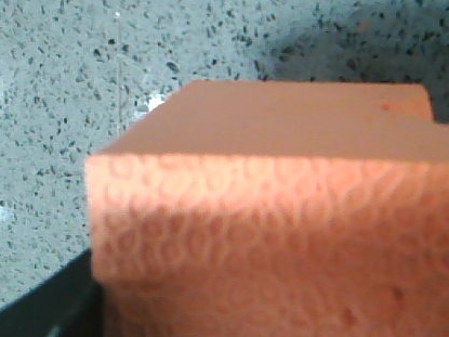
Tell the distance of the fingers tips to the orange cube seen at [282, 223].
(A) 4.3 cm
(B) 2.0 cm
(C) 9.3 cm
A
